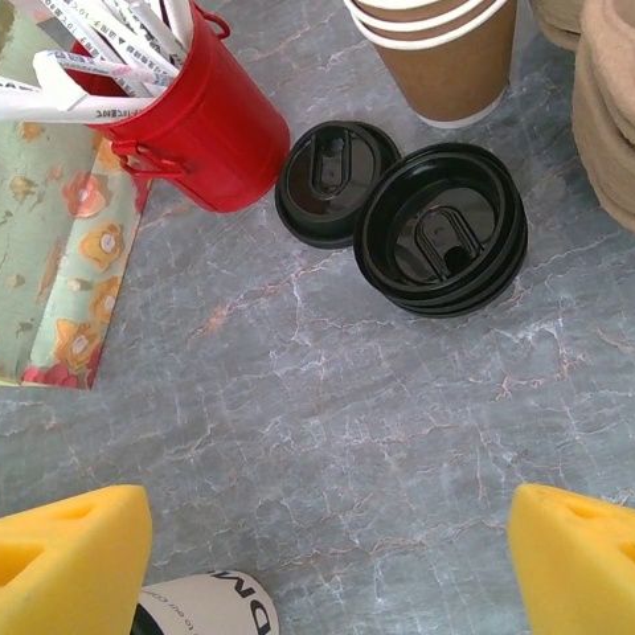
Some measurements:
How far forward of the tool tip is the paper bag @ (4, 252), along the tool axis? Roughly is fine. 23 cm
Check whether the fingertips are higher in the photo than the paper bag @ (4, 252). no
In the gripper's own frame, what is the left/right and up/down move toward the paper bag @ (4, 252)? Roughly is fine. 20 cm to the left, 3 cm down
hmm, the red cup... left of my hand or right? left
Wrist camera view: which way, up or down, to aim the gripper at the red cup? up
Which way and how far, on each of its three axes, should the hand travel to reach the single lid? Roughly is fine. 0 cm to the right, 0 cm up, 27 cm forward
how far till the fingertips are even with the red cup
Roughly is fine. 25 cm
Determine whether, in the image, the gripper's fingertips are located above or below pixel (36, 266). below
